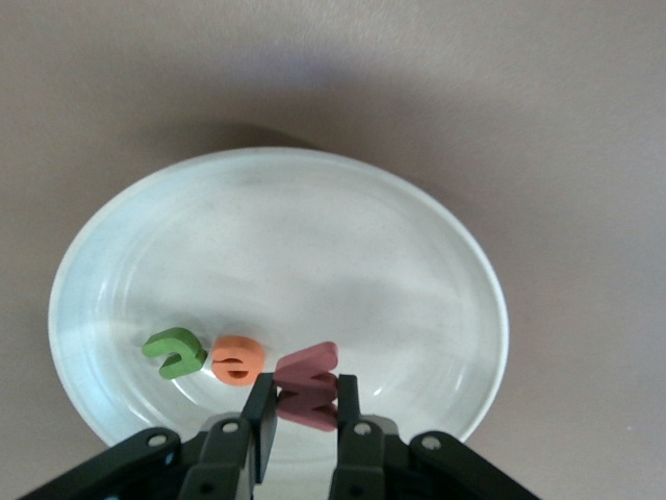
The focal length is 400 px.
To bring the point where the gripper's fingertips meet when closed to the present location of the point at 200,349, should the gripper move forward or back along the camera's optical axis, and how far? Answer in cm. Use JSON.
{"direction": "forward", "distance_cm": 2.9}

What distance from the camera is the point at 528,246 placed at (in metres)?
0.182

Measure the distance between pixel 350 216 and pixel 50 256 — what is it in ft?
0.447

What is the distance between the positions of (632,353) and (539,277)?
75 millimetres

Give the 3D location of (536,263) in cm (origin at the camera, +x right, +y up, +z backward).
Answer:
(9.3, -0.5, -18.6)

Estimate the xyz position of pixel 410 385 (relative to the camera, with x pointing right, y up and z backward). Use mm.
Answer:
(38, -68, -205)

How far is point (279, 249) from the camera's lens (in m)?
0.175

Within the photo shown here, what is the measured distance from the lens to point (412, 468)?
107mm

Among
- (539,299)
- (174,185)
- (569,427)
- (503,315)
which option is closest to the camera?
(174,185)

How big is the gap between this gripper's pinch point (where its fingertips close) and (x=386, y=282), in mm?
60

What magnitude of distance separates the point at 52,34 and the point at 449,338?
0.201m

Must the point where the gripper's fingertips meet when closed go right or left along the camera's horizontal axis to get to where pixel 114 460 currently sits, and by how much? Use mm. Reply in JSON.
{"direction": "left", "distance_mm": 46}

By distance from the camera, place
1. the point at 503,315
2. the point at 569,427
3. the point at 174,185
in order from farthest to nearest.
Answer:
the point at 569,427 → the point at 503,315 → the point at 174,185

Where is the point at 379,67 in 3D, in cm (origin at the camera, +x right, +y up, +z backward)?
(1.6, 6.9, -14.9)

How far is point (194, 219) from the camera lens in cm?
16.5

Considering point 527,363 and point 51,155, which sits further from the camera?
point 527,363

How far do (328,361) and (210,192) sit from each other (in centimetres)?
7.9

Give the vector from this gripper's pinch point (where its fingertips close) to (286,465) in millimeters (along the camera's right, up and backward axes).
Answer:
(-16, -58, -56)

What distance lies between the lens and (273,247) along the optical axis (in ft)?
0.571

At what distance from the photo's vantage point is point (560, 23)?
144mm

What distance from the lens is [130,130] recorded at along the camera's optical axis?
157mm

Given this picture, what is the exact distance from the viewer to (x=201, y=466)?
97 mm

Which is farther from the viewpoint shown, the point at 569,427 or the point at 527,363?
the point at 569,427

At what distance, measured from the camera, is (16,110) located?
0.153m

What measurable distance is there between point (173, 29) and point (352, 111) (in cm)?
7.1

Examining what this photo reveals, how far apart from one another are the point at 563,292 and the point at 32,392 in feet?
0.910
